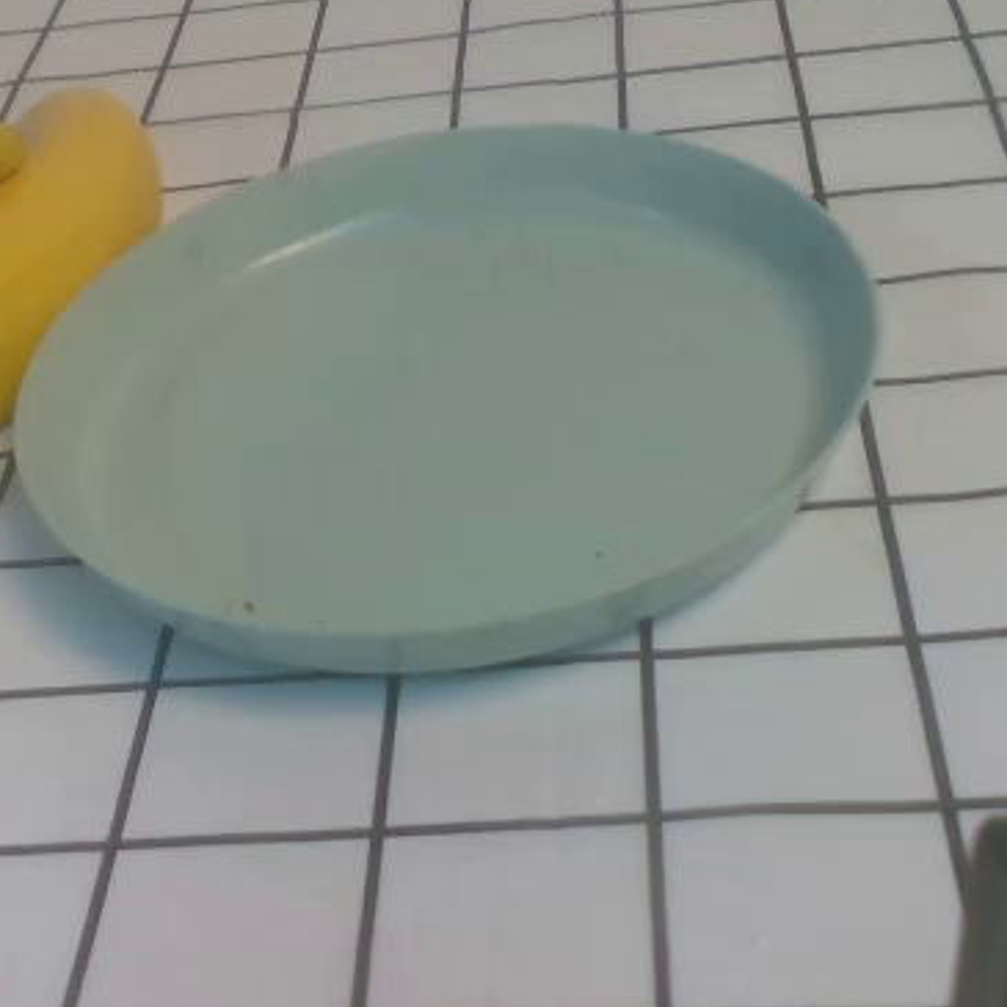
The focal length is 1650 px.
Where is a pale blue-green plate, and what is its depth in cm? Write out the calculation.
Position in the image: (440, 395)
Edge pixels: (20, 462), (875, 340)
Apparent size = √((875 − 20)² + (462 − 340)²) = 864 px
Actual size ≈ 18.2 cm
Distance = focal length × actual size / apparent size = 1650 × 18.2 / 864 = 34.8 cm
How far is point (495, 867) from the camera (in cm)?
28.2
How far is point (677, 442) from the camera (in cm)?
35.2
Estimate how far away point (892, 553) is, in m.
0.33
